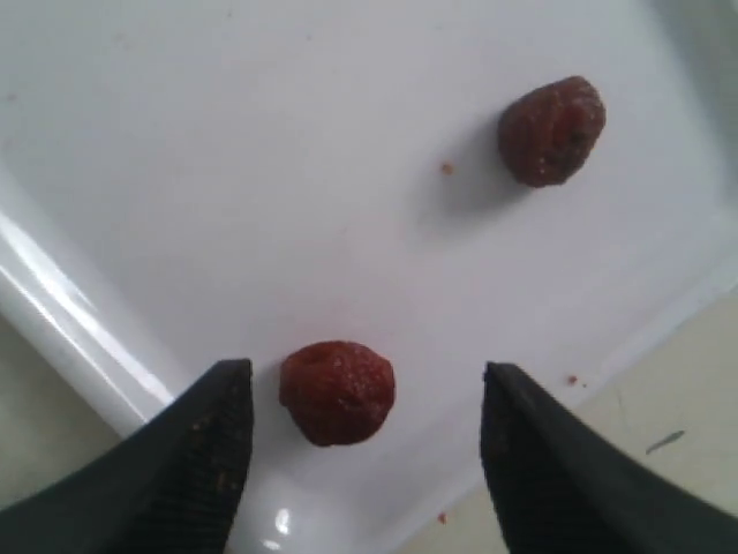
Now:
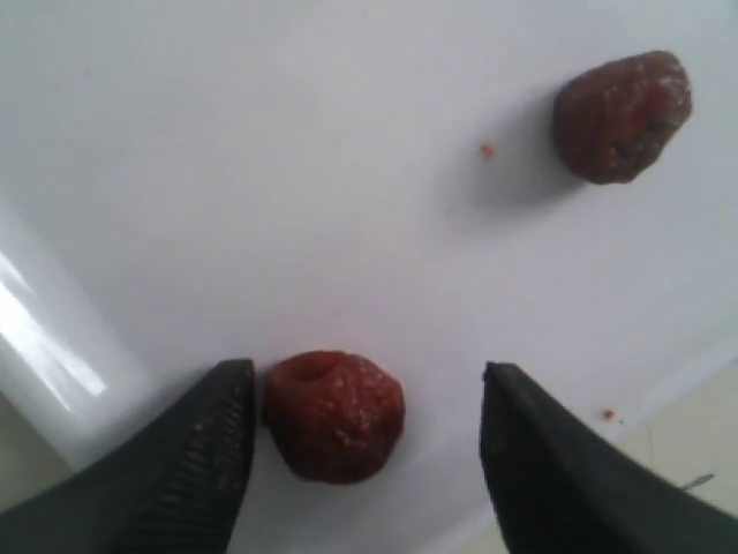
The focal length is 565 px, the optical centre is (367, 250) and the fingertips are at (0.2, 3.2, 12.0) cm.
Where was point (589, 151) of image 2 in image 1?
[526, 162]
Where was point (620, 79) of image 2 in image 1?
[542, 103]
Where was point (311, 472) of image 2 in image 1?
[319, 434]
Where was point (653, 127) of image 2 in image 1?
[574, 138]
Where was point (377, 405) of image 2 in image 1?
[370, 379]
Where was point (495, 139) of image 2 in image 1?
[452, 157]
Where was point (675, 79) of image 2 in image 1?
[585, 98]
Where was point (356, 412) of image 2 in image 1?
[352, 384]
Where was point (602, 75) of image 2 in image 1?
[530, 100]
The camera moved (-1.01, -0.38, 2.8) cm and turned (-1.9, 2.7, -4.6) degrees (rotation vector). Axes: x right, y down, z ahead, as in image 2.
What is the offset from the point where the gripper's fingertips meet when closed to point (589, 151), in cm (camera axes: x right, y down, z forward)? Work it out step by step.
In image 1: (526, 162)
Lens distortion: small
Corrected for the turn = (526, 162) rotated by (1.9, -2.7, 4.6) degrees = (506, 156)
Shift in x = 506 - 589 = -83 px
Pixels from centre = 506 - 367 = 139 px
Depth = (focal length · move right - pixels from centre · move ahead) / shift = (565 · (-1.01) - 139 · 2.8) / (-83) = (-570.65 - 389.2) / (-83) = -959.85 / (-83) = 11.6 cm
Right of the camera = (x - centre x) · depth / focal length = (589 - 367) · 11.6 / 565 = 4.6 cm
Down from the camera = (y - centre y) · depth / focal length = (151 - 250) · 11.6 / 565 = -2.0 cm
From the fingertips = (right, down, depth) - fingertips = (4.6, -2.0, 11.6) - (0.2, 3.2, 12.0) = (4.4, -5.2, -0.4) cm
Would closing now pinch that exact spot? no
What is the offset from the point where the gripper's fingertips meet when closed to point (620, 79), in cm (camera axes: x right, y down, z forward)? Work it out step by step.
In image 1: (542, 103)
Lens distortion: small
Corrected for the turn = (542, 103) rotated by (1.9, -2.7, 4.6) degrees = (526, 98)
Shift in x = 526 - 620 = -94 px
Pixels from centre = 526 - 367 = 159 px
Depth = (focal length · move right - pixels from centre · move ahead) / shift = (565 · (-1.01) - 159 · 2.8) / (-94) = (-570.65 - 445.2) / (-94) = -1015.85 / (-94) = 10.8 cm
Right of the camera = (x - centre x) · depth / focal length = (620 - 367) · 10.8 / 565 = 4.8 cm
Down from the camera = (y - centre y) · depth / focal length = (79 - 250) · 10.8 / 565 = -3.3 cm
From the fingertips = (right, down, depth) - fingertips = (4.8, -3.3, 10.8) - (0.2, 3.2, 12.0) = (4.6, -6.5, -1.2) cm
Would closing now pinch that exact spot? no
